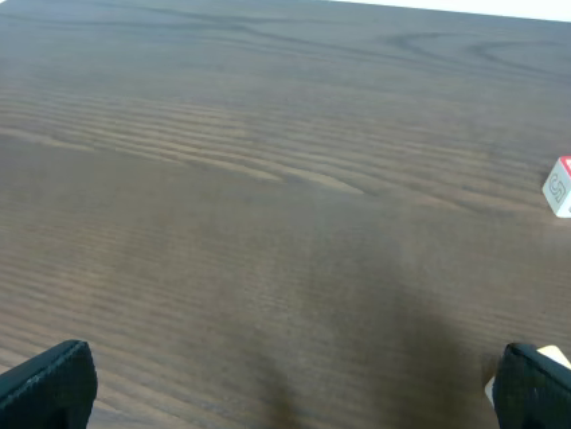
* **larger camera distance the surface at (499, 348) or the surface at (534, 108):** The surface at (534, 108).
* **camera-to-surface at (139, 117) distance:** 389 mm.
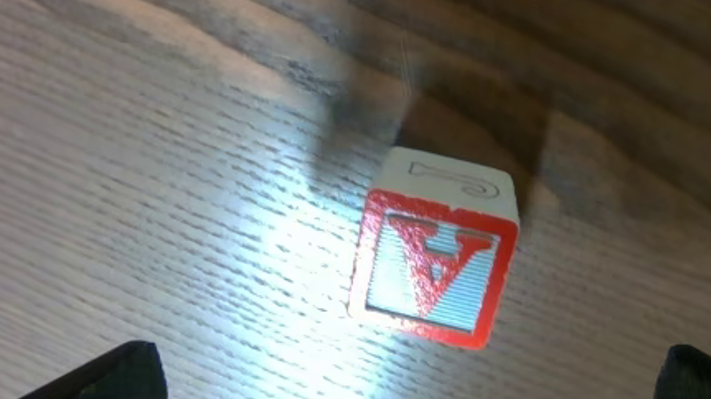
* **larger camera distance the surface at (80, 312) or the surface at (480, 310):** The surface at (80, 312).
* **camera-to-surface at (32, 30) distance:** 138 mm.
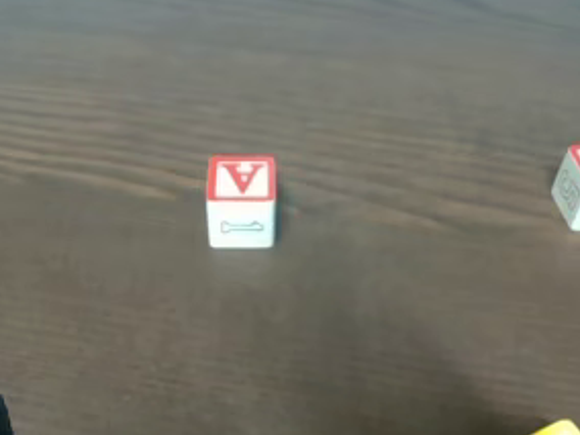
* **larger camera distance the surface at (556, 182) or the surface at (376, 364):** The surface at (556, 182).
* **camera-to-surface at (462, 45) distance:** 443 mm.
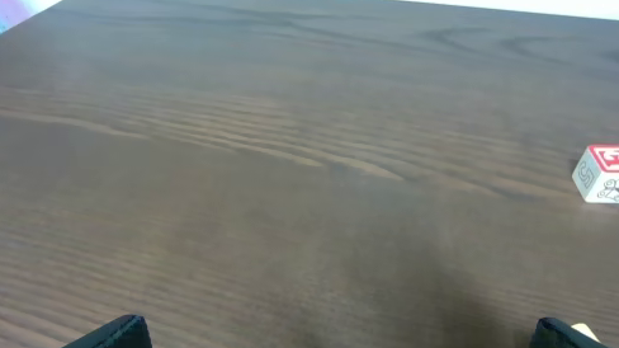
* **larger camera distance the surface at (154, 34) or the surface at (244, 247):** The surface at (154, 34).
* **camera-to-surface at (161, 201) distance:** 313 mm.
